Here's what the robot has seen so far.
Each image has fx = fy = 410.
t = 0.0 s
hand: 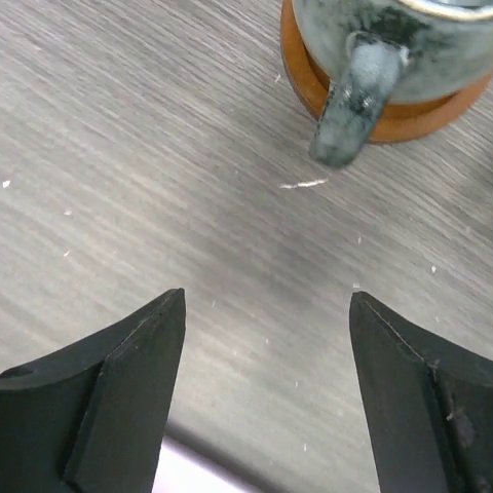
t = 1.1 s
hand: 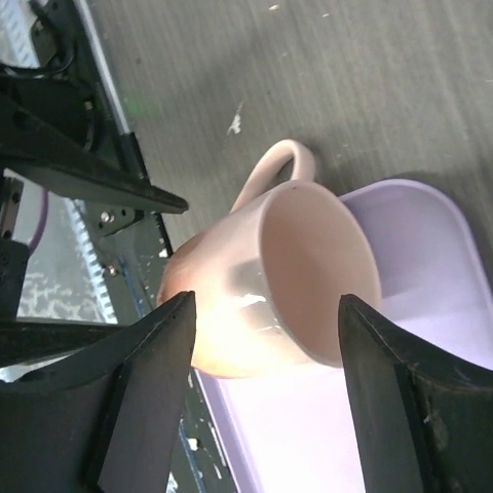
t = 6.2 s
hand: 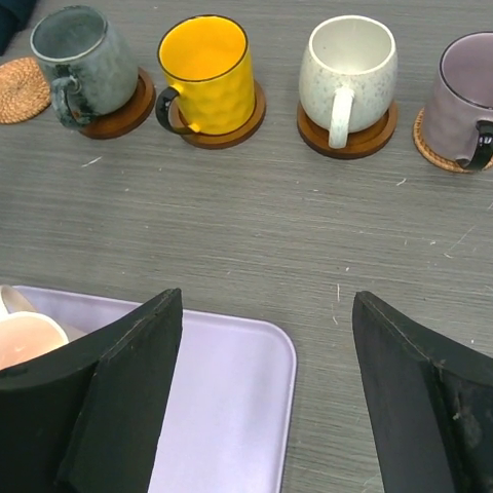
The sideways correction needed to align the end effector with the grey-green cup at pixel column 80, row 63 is 18.6 cm left.
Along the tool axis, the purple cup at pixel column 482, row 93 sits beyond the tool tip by 28.7 cm.
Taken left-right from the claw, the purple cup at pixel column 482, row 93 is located 20.8 cm right.
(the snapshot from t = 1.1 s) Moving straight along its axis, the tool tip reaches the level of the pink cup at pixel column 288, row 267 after 3.9 cm.
